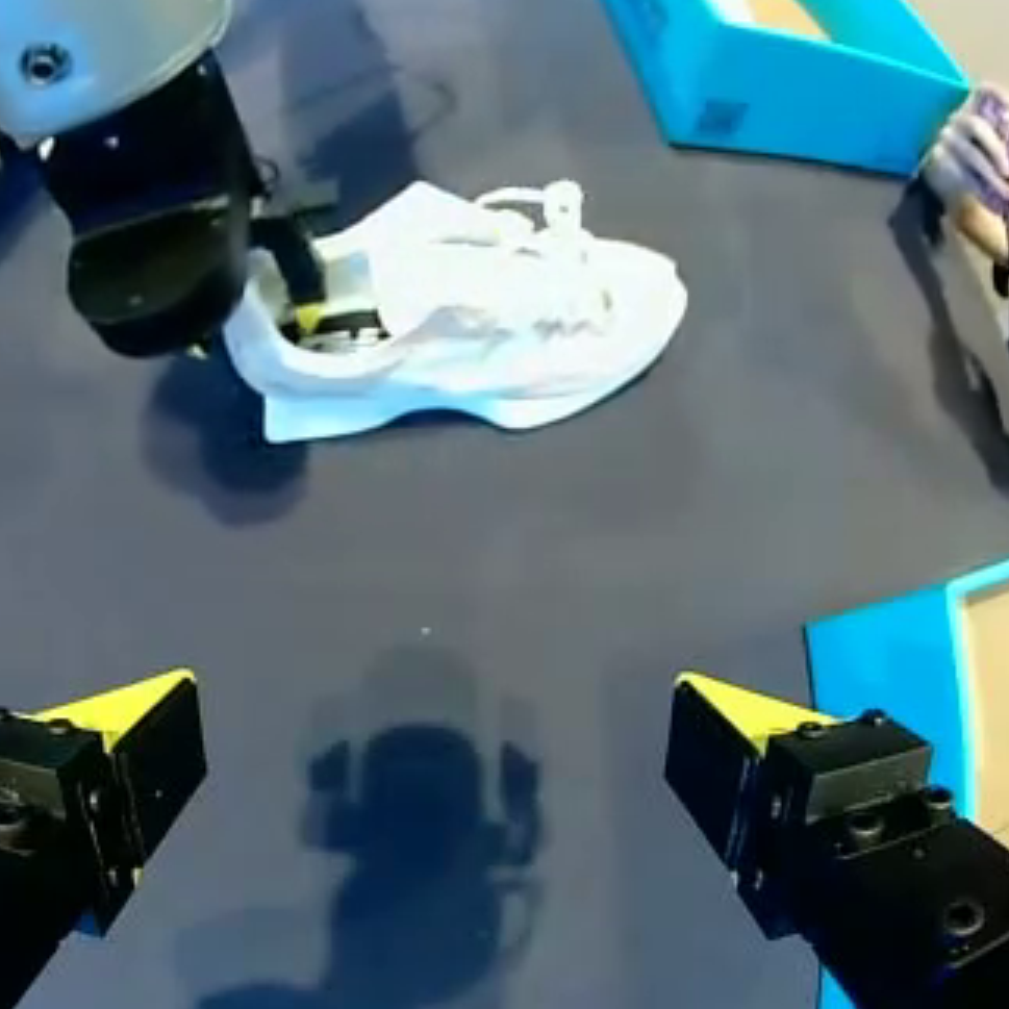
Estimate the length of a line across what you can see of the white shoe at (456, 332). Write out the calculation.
Actual size ≈ 12.4 cm
Edges: (449, 196), (461, 411)
Apparent size = sqrt((461 - 449)^2 + (411 - 196)^2) = 215 px
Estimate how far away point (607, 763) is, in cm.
34.4
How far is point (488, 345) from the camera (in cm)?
35.2
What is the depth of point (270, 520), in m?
0.391
